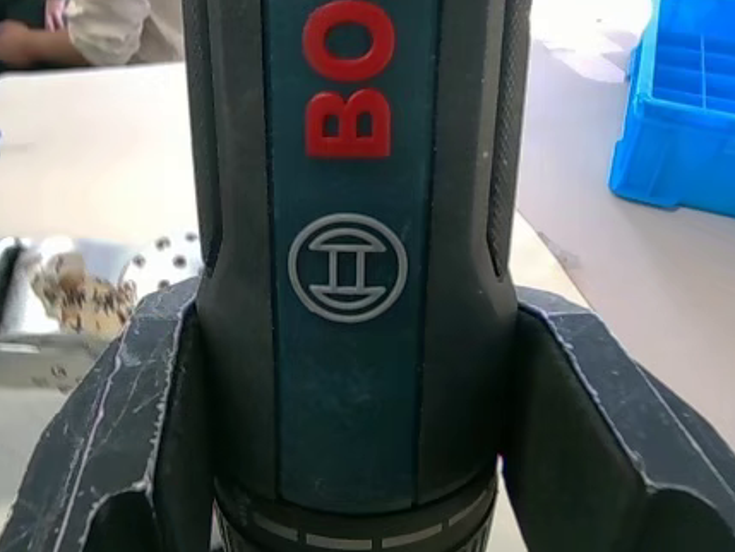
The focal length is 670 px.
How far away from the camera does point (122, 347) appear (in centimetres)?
7.0

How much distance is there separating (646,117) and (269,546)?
437 mm

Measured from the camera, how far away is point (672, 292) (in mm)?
420

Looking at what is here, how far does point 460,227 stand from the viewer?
6.8 cm

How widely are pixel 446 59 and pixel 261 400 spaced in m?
0.04

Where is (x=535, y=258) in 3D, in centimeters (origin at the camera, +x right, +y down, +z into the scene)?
(10.4, -1.2, 43.2)

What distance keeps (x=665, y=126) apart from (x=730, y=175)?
0.178 ft

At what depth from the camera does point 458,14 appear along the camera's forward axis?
2.41 inches

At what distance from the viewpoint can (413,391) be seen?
7.6 cm

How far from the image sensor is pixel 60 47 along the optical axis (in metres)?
1.01

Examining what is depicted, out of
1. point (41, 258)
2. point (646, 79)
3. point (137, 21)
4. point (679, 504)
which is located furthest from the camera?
point (137, 21)

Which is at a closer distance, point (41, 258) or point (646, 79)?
point (41, 258)

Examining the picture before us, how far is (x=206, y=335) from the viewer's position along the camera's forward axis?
0.08 metres

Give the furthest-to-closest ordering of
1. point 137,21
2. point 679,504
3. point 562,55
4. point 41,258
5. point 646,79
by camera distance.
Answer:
1. point 137,21
2. point 562,55
3. point 646,79
4. point 41,258
5. point 679,504

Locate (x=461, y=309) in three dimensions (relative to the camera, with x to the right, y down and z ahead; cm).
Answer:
(1.0, 0.3, 7.3)

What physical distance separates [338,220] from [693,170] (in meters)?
0.46

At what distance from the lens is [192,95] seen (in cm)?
6.7

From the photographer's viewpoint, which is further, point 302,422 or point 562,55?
point 562,55

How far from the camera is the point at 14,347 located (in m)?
0.24

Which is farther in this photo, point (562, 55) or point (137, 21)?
point (137, 21)

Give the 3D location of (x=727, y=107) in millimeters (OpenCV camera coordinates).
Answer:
(269, -127, 518)
